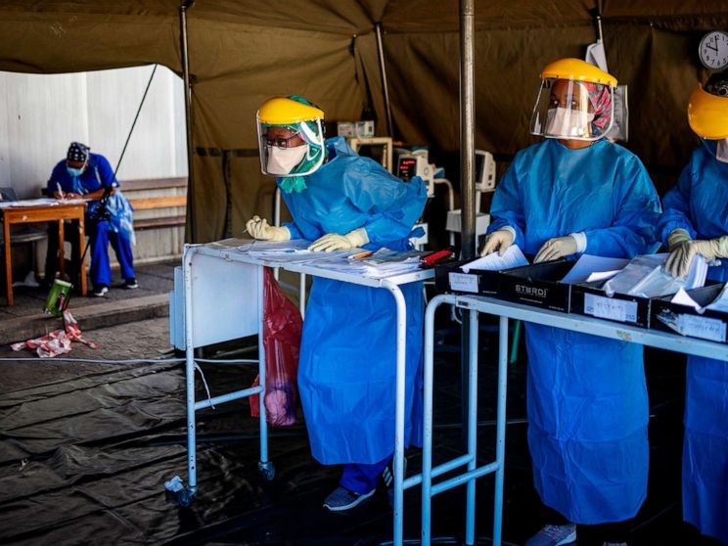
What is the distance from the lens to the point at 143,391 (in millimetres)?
4548

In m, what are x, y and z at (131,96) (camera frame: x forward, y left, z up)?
(7.98, 2.02, 1.54)

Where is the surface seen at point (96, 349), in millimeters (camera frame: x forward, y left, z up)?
(5442, 1586, -455)

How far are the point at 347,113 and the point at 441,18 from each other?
91 cm

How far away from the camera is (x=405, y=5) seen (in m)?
5.25

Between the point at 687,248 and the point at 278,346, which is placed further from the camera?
the point at 278,346

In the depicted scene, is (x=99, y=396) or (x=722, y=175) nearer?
(x=722, y=175)

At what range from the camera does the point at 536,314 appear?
2236 mm

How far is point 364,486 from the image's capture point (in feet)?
10.6

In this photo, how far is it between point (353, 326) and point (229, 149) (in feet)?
8.05

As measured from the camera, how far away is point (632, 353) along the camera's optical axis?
268 cm

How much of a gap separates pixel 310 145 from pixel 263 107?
211 millimetres

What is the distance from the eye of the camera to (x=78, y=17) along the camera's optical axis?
4.28m

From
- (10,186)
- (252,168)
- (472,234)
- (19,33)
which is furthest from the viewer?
(10,186)

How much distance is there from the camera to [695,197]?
263cm

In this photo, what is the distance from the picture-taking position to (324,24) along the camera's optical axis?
5.40 metres

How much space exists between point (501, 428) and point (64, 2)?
9.20 ft

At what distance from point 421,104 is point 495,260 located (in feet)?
10.4

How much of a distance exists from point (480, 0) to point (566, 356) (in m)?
2.78

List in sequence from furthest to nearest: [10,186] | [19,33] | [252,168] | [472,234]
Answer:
[10,186] > [252,168] > [19,33] > [472,234]

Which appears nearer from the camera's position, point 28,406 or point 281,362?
point 281,362

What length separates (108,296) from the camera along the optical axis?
6741 mm

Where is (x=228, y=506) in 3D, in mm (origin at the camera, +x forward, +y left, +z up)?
(3243, 480, -827)
